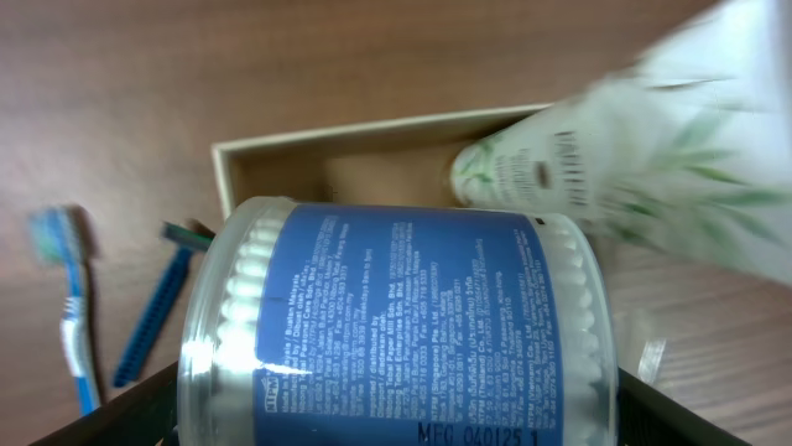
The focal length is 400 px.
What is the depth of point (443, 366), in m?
0.07
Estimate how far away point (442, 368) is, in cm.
6.6
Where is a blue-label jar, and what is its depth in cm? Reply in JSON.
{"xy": [400, 326], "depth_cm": 6.9}
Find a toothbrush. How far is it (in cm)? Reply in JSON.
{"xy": [53, 224], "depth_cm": 25.1}
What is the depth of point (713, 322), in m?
0.35
